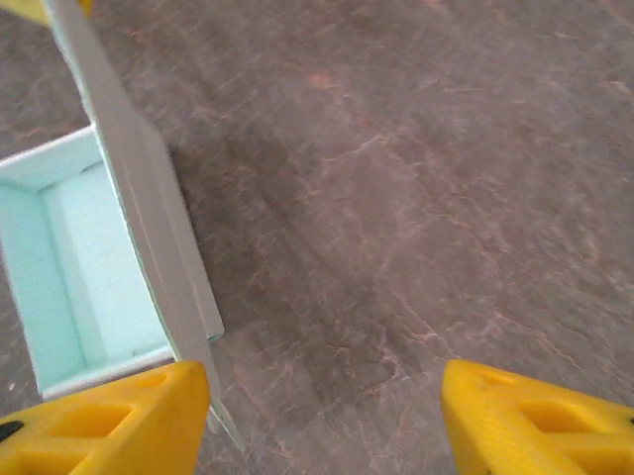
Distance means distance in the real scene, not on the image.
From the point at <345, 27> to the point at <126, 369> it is 11.3 in.
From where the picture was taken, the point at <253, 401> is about 10.0 in away.
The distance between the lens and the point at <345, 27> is 11.5 in.
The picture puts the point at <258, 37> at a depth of 11.6 in.
